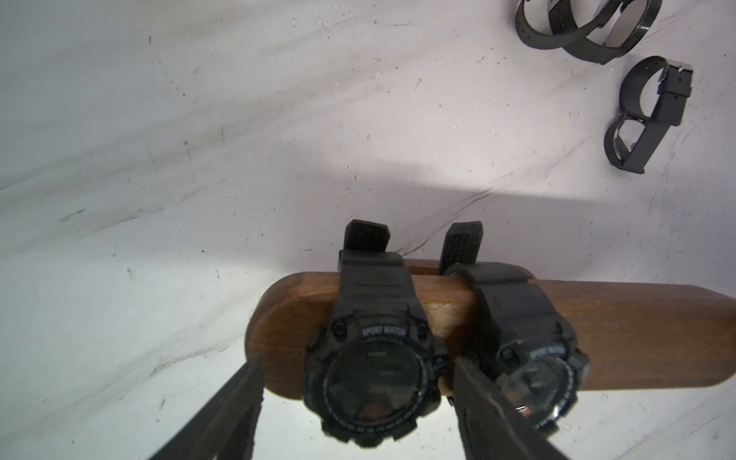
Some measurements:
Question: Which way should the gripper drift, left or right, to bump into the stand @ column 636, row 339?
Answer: right

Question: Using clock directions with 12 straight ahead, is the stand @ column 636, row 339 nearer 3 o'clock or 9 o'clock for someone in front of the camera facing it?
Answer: 9 o'clock

